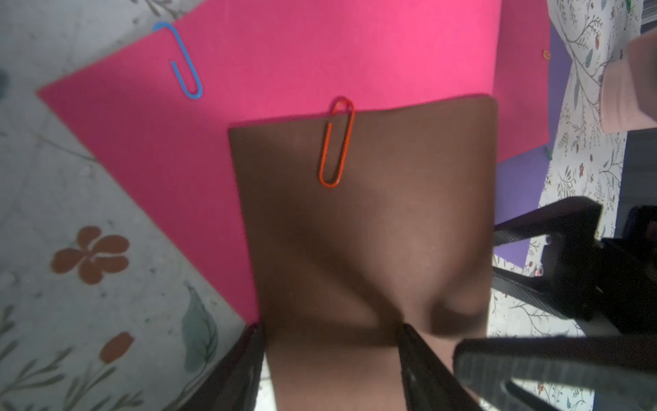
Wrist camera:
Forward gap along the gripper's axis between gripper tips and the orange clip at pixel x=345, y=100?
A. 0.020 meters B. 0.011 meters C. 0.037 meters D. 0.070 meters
C
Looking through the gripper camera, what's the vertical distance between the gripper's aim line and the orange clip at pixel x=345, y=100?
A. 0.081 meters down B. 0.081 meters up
B
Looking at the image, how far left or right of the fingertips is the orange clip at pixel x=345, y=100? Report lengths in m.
0.007 meters to the right
